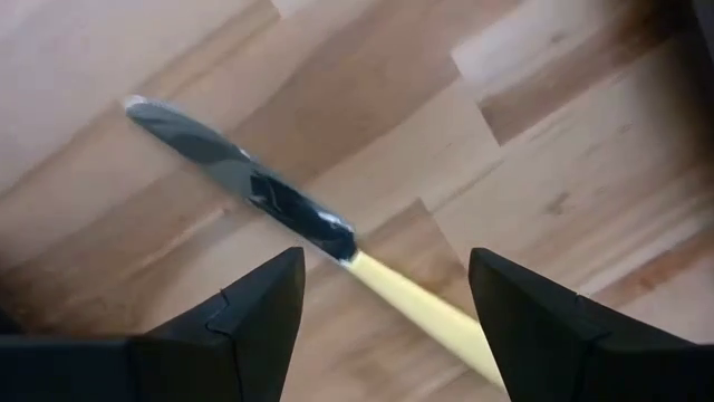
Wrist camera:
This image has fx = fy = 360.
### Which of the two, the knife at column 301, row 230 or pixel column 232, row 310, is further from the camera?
The knife at column 301, row 230

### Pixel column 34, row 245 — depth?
15.0cm

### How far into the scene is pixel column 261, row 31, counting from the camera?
13.6cm

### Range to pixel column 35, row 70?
13.4cm

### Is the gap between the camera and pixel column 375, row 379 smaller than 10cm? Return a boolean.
False

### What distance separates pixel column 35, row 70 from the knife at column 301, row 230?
11.6cm

